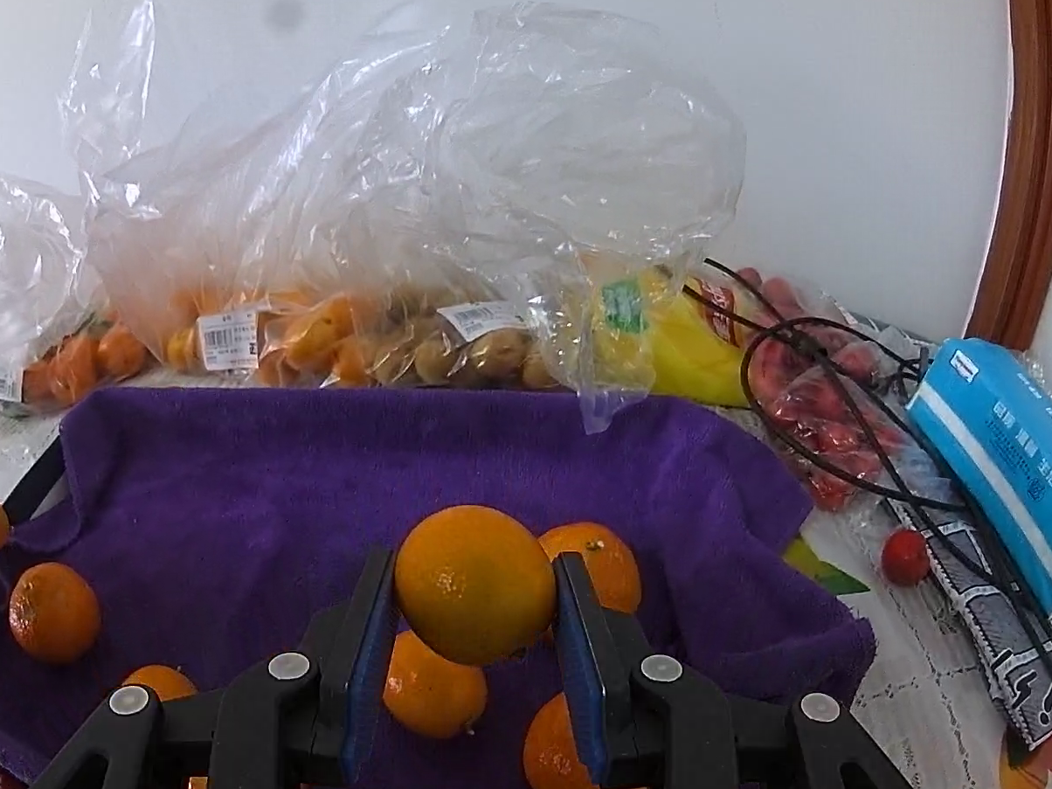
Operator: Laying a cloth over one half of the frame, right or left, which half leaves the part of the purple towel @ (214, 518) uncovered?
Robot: right
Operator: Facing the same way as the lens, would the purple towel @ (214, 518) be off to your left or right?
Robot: left
